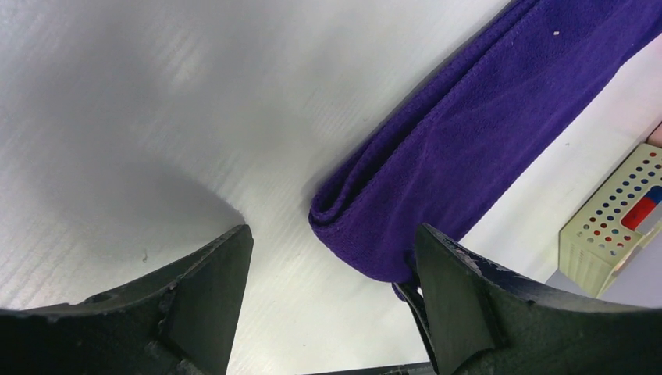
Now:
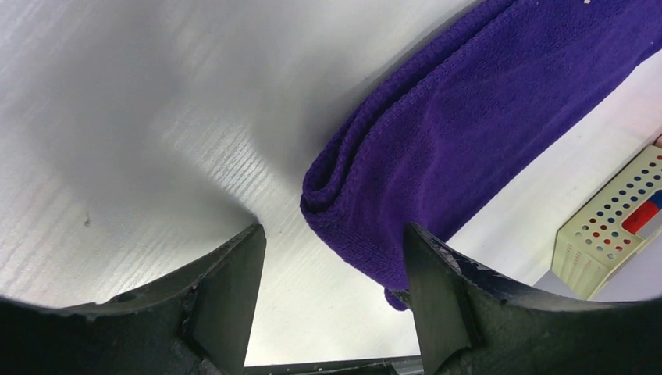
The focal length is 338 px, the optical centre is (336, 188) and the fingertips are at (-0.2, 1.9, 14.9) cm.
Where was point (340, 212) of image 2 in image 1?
[346, 231]
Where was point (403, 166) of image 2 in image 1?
[409, 189]
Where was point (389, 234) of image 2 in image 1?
[397, 242]
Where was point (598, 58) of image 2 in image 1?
[580, 69]
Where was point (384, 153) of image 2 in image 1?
[392, 181]
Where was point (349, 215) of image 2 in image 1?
[356, 230]
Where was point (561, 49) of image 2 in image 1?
[540, 73]
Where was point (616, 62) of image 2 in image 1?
[599, 68]
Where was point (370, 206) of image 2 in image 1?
[378, 223]
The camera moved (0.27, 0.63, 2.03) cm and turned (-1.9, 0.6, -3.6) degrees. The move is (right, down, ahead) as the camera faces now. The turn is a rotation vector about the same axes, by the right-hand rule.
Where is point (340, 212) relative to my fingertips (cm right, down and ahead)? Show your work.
In image 1: (346, 231)
Lens distortion: small
Without the rotation = (346, 231) rotated by (1.9, -0.6, 3.6) degrees = (340, 220)
Disparity in y = 220 − 212 = 8 px, too small to triangulate
Estimated depth ≈ 14.6 cm
Right of the camera = (x − centre x) × depth / focal length = (340 − 336) × 14.6 / 338 = 0.2 cm
Down from the camera = (y − centre y) × depth / focal length = (212 − 188) × 14.6 / 338 = 1.0 cm
From the fingertips = (right, down, depth) − fingertips = (0.2, 1.0, 14.6) − (-0.2, 1.9, 14.9) = (0.4, -0.9, -0.3) cm
If I closed now, would that point be between the fingertips? yes
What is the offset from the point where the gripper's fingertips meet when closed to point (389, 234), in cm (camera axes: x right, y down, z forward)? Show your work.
In image 1: (397, 242)
Lens distortion: small
Without the rotation = (397, 242) rotated by (1.9, -0.6, 3.6) degrees = (390, 234)
Disparity in x = 390 − 389 = 1 px, too small to triangulate
Estimated depth ≈ 18.5 cm
Right of the camera = (x − centre x) × depth / focal length = (389 − 336) × 18.5 / 338 = 2.9 cm
Down from the camera = (y − centre y) × depth / focal length = (234 − 188) × 18.5 / 338 = 2.5 cm
From the fingertips = (right, down, depth) − fingertips = (2.9, 2.5, 18.5) − (-0.2, 1.9, 14.9) = (3.1, 0.6, 3.6) cm
If I closed now, would that point be between the fingertips? no
